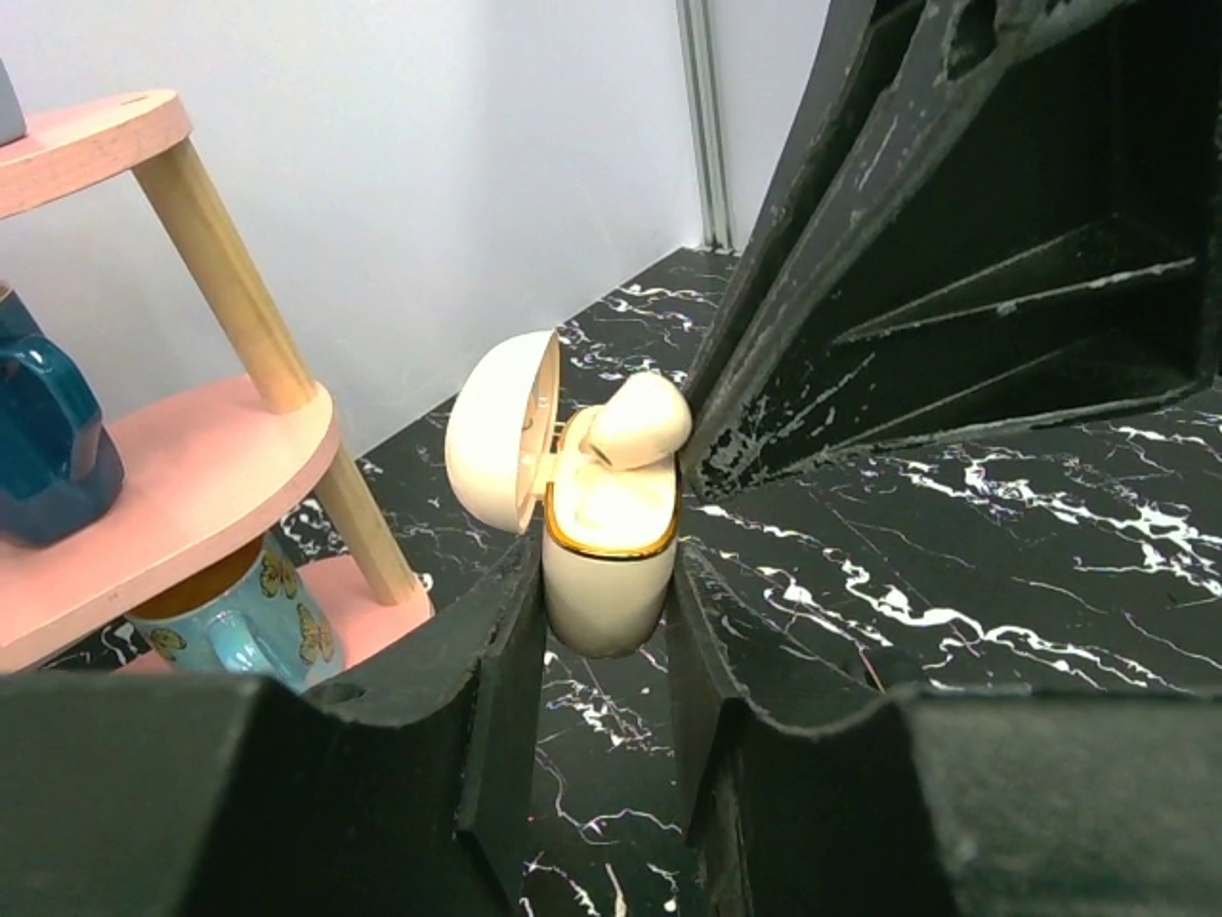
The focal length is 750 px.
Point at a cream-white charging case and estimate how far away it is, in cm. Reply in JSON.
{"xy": [608, 520], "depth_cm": 11.9}
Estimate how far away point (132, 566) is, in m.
0.341
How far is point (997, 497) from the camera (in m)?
0.532
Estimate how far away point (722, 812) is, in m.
0.073
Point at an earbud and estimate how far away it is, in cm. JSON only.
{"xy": [642, 425], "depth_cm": 12.4}
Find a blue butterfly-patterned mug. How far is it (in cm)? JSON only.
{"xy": [243, 616], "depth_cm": 39.6}
